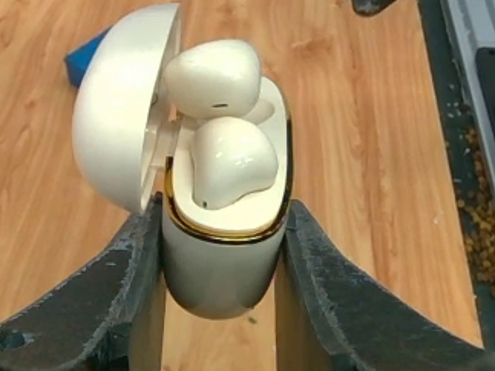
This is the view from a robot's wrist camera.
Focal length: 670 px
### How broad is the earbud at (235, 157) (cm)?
Best guess: 1.4 centimetres.

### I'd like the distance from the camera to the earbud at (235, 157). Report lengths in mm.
110 millimetres or so.

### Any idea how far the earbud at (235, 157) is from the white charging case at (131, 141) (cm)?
roughly 1.8 centimetres

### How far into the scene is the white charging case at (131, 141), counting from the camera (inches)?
I'd estimate 4.0 inches.

